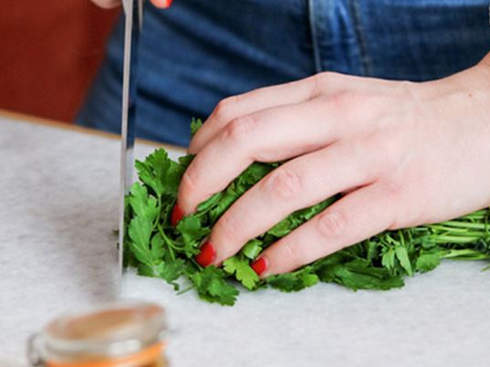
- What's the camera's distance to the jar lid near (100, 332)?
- The depth is 57.9 cm.
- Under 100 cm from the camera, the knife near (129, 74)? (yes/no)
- yes
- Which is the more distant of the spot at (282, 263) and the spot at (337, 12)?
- That's the spot at (337, 12).
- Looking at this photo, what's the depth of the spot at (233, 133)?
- Its depth is about 75.8 cm.
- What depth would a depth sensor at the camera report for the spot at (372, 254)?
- Around 78.7 cm.
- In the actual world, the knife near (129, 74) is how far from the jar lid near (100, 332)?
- The distance is about 23.3 cm.
